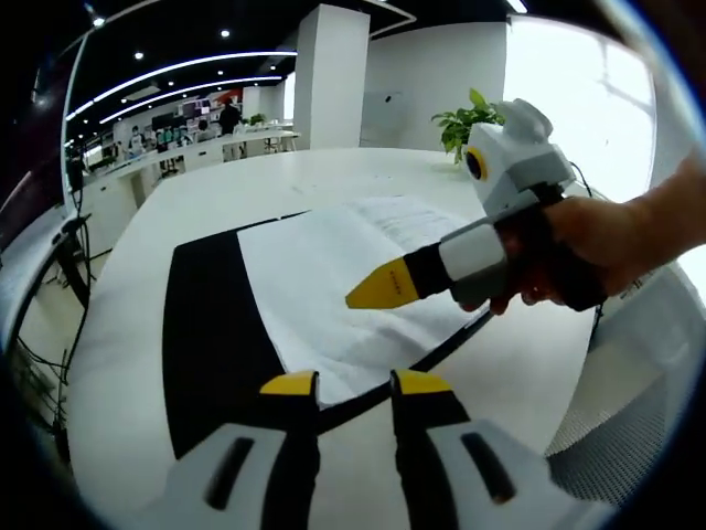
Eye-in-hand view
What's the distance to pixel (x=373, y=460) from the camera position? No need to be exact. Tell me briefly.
It's 4 in away.

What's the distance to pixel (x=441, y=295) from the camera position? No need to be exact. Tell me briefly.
It's 9 in away.

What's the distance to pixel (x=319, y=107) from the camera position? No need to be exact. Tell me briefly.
It's 91 in away.

